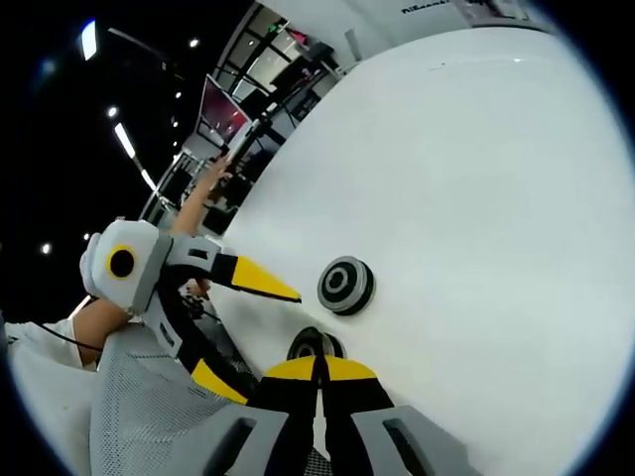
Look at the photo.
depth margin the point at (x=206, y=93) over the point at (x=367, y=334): 34.2 centimetres
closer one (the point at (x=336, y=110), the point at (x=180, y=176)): The point at (x=336, y=110)
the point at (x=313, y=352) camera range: 13.1 centimetres
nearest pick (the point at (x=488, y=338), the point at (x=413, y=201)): The point at (x=488, y=338)
